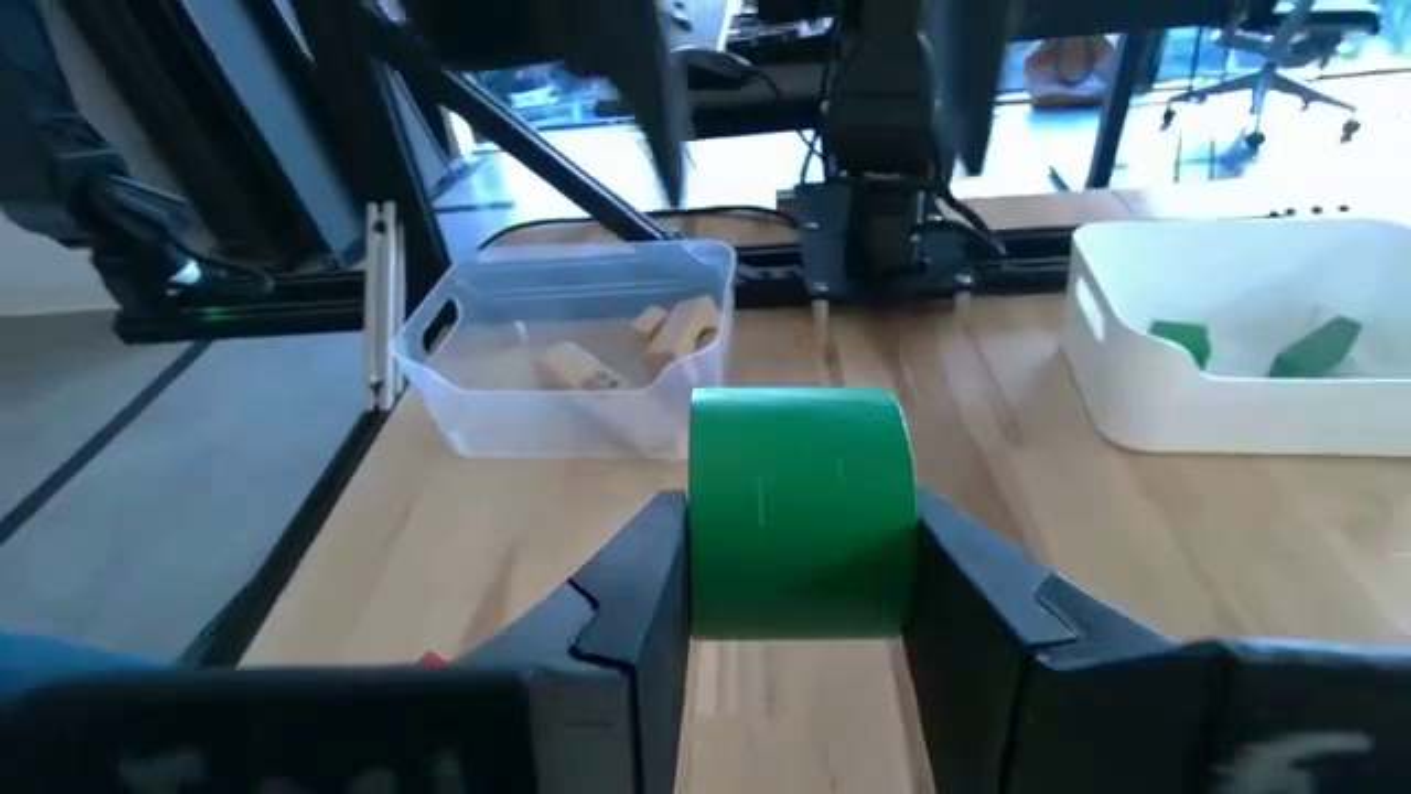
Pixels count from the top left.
**If a robot misplaced the small green block at pixel (x=1315, y=353) onto the green round-sided block at pixel (x=805, y=517)'s location, which direction in the image fixes it, right or left?**
right

**To bring the small green block at pixel (x=1315, y=353) toward the green round-sided block at pixel (x=805, y=517), should the gripper drag it rightward in the image?**
no

**If the items were listed from top to bottom as they appear in the image, would the green round-sided block at pixel (x=805, y=517) come after the small green block at pixel (x=1315, y=353)?**
yes

**To stretch a string straight from the camera to one object, which needs the shorter string, the small green block at pixel (x=1315, y=353) or the green round-sided block at pixel (x=805, y=517)?**
the green round-sided block

